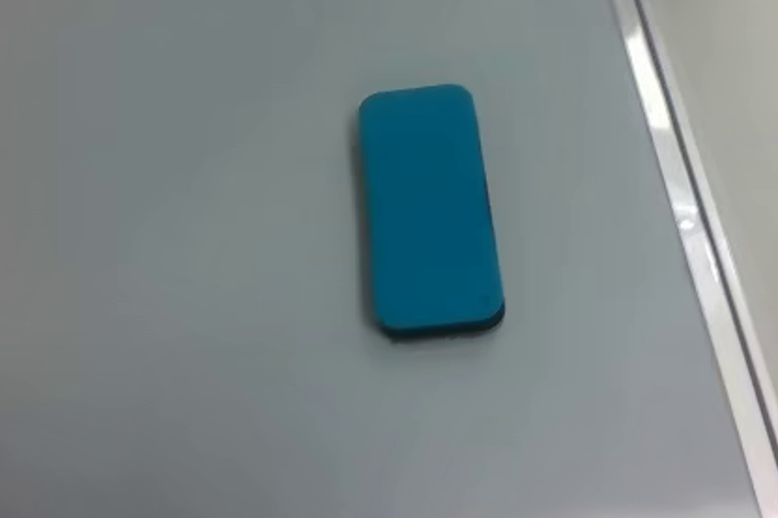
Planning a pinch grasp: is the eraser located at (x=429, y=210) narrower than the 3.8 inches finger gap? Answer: Yes.
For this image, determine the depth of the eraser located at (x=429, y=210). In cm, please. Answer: 47.1 centimeters.
